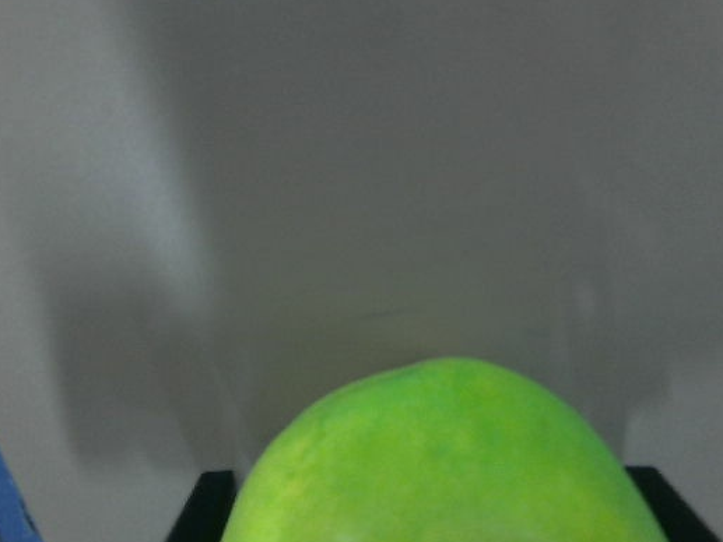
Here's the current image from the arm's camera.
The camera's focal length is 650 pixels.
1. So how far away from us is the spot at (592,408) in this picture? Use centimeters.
It's 16.1 cm away.
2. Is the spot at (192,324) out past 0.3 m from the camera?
no
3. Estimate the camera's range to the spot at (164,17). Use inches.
That's 5.0 in.
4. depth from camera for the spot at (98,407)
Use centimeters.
The depth is 15.2 cm.
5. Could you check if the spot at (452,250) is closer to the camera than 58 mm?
no
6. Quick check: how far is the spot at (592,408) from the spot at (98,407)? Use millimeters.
Approximately 118 mm.
